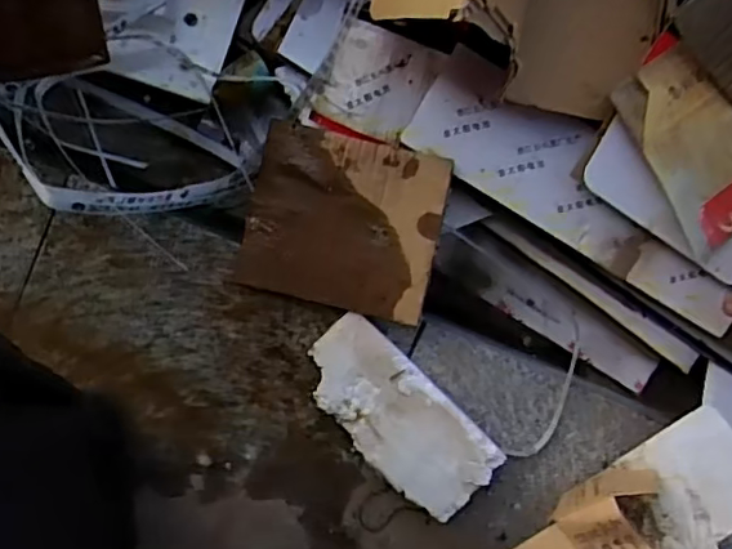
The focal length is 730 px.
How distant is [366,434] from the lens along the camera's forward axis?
0.587 m

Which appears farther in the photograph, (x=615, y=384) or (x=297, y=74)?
(x=615, y=384)

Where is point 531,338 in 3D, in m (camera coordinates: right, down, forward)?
(0.162, 0.062, 0.715)

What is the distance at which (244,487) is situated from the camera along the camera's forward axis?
605 millimetres

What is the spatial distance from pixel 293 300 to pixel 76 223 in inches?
6.95

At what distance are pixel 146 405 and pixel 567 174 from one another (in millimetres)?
380

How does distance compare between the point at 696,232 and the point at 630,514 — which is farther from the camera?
the point at 630,514

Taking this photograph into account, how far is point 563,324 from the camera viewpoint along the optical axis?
0.704 metres

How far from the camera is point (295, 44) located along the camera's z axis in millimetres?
580

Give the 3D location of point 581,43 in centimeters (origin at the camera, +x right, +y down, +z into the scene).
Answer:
(15.4, -16.5, 52.4)

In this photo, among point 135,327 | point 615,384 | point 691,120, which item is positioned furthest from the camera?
point 615,384

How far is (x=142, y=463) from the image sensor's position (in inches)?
23.37

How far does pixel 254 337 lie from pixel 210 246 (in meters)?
0.080

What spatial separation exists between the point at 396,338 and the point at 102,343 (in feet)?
0.767

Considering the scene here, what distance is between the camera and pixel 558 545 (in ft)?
1.816

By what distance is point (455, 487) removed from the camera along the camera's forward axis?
0.587 m

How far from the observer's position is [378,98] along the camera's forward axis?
1.841 ft

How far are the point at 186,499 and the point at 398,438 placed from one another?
181mm

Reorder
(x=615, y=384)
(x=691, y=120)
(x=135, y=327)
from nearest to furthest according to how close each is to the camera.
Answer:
(x=691, y=120), (x=135, y=327), (x=615, y=384)

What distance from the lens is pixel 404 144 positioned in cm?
56.9

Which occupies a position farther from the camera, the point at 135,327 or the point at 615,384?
the point at 615,384

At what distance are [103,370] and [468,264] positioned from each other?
328 millimetres

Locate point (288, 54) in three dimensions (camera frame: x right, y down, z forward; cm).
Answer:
(-6.1, -17.2, 57.7)
